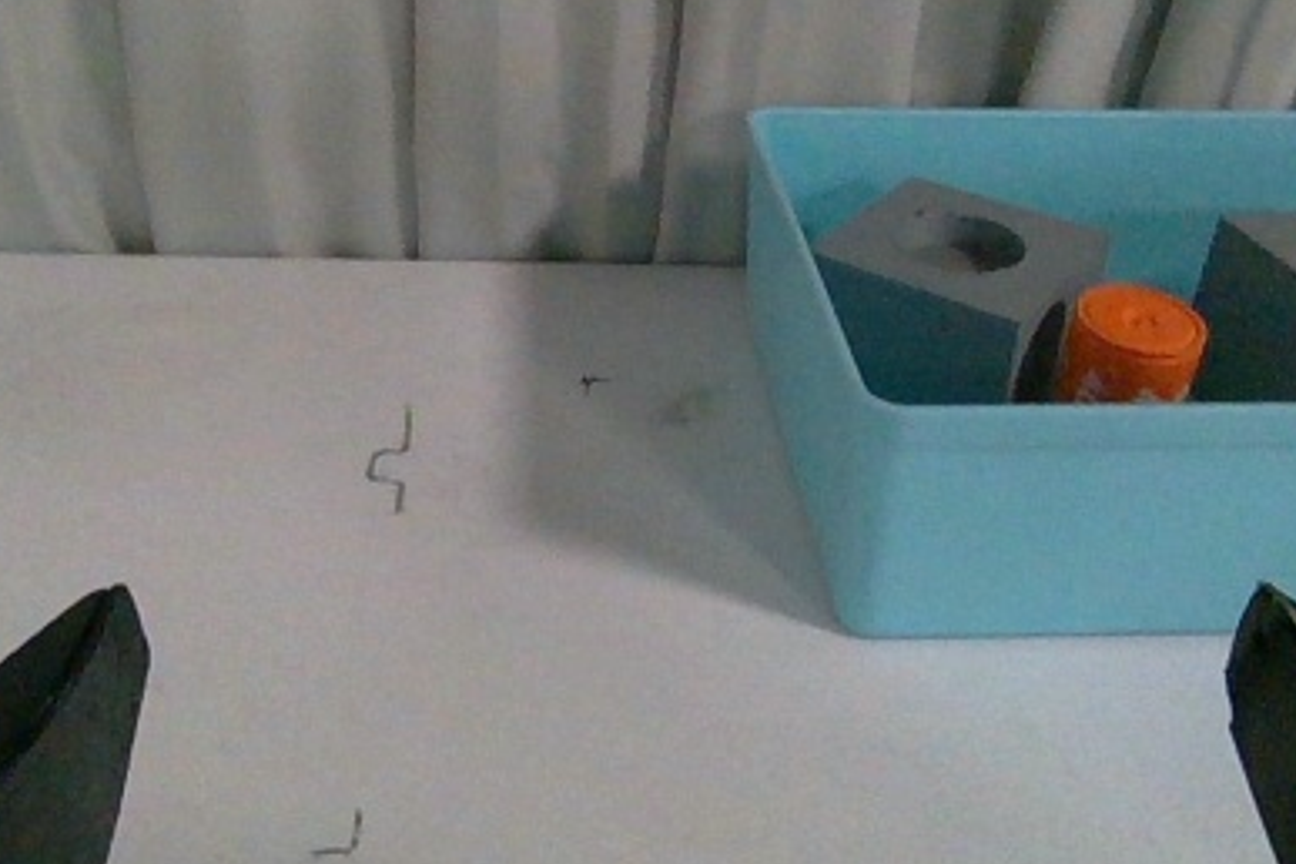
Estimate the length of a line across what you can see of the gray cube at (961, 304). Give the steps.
Physical size ≈ 9.2 cm
Edges: (817, 263), (1058, 332)
Apparent size = √((1058 - 817)² + (332 - 263)²) = 251 px
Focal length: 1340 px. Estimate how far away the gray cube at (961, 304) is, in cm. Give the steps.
Depth = focal length × physical size / apparent size = 1340 × 9.2 / 251 = 49.1 cm
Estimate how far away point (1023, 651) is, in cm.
46.2
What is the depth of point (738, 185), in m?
0.652
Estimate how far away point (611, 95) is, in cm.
62.7
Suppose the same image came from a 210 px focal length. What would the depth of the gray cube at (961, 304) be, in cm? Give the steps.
Depth = focal length × physical size / apparent size = 210 × 9.2 / 251 = 7.7 cm
